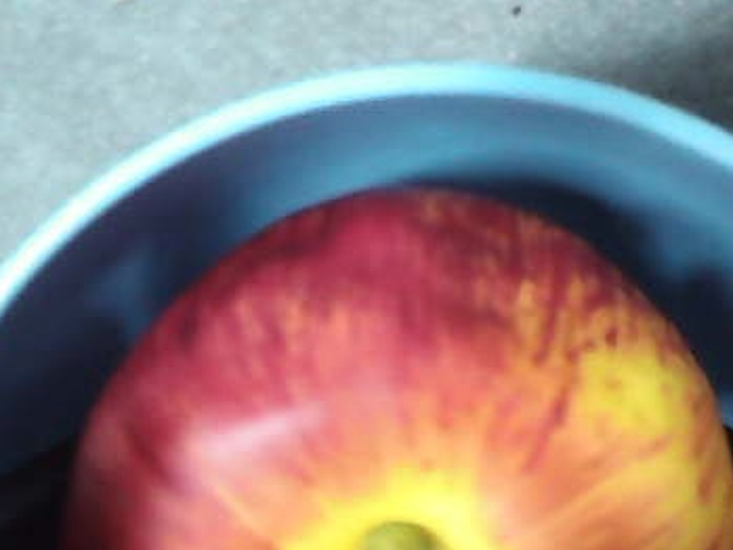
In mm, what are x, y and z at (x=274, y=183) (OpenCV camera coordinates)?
(-11, -11, 112)

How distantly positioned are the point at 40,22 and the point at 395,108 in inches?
3.37

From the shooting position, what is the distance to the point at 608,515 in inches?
3.25

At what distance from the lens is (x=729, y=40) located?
0.467 ft

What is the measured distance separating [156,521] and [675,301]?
0.079 meters

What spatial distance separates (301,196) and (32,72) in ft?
0.219

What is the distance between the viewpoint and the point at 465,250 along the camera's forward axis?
0.088m

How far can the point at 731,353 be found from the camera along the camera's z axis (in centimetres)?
12.9

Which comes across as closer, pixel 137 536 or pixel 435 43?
pixel 137 536

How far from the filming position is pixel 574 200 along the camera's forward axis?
0.399 feet

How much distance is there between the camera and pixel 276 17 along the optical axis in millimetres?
152

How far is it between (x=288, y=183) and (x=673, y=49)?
69 millimetres

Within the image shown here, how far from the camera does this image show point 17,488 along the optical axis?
0.107 meters

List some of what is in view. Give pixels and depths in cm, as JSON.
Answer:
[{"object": "blue bowl", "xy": [347, 131], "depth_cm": 10.4}]

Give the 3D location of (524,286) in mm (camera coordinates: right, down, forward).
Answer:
(14, 1, 87)

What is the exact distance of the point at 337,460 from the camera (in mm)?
82

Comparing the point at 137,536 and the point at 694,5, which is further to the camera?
the point at 694,5
